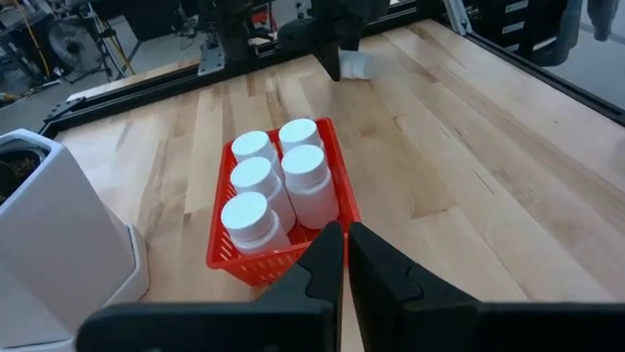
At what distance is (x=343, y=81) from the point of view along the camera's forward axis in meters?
0.49

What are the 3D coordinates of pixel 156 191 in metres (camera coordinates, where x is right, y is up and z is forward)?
(-0.191, -0.019, 0.393)

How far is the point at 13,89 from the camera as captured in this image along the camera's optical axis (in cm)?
347.8

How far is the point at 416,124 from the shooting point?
380 mm

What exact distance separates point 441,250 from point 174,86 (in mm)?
531

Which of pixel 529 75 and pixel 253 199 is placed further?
pixel 529 75

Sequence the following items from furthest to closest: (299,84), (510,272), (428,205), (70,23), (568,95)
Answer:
(70,23)
(299,84)
(568,95)
(428,205)
(510,272)

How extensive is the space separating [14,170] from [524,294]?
14.78 inches

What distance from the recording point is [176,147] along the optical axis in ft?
1.51

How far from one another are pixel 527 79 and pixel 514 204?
0.699ft

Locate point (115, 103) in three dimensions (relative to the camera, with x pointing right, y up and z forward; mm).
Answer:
(-359, 132, 585)

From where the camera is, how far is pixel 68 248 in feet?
0.73

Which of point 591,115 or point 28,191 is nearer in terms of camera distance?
point 28,191

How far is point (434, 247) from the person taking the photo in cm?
25.9

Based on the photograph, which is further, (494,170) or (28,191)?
(494,170)

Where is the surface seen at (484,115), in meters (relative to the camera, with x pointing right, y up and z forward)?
(0.198, 0.069, 0.365)

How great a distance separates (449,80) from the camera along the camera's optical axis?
0.43 metres

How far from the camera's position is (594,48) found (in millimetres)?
1799

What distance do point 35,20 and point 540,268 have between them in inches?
175.36

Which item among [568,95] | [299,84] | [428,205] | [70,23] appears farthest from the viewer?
[70,23]

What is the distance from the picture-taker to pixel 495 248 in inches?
9.68

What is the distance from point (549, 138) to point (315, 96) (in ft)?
0.97

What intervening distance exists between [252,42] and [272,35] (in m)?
0.04
